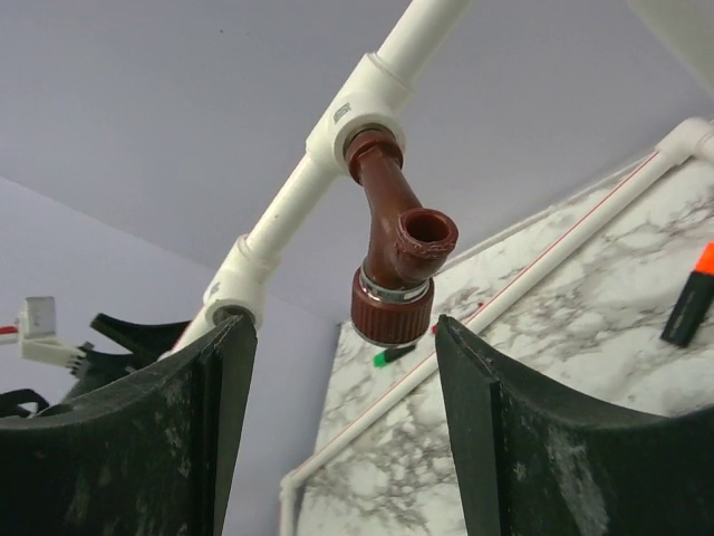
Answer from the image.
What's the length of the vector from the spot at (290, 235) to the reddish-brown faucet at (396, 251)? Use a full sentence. The direct distance between the spot at (290, 235) and the reddish-brown faucet at (396, 251) works out to 15.4cm.
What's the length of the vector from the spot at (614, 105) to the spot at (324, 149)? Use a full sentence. The direct distance between the spot at (614, 105) and the spot at (324, 149) works out to 43.1cm.
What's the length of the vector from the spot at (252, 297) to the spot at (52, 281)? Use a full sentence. The direct distance between the spot at (252, 297) and the spot at (52, 281) works out to 69.8cm.
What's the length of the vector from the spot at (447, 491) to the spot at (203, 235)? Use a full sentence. The direct distance between the spot at (447, 491) and the spot at (203, 235) works out to 61.8cm.
